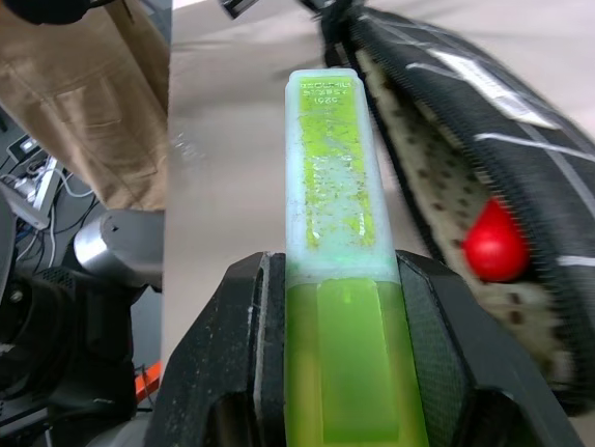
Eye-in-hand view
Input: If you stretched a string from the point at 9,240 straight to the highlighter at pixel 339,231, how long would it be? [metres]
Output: 0.278 m.
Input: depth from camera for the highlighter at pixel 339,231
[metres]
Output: 0.091 m.
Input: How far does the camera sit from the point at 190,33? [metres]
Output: 0.371 m.
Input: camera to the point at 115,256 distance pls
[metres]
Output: 0.415 m.
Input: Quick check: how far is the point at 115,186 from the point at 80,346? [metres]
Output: 0.561 m.
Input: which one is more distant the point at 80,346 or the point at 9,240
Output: The point at 80,346.
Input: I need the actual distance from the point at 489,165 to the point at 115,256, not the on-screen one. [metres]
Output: 0.388 m.
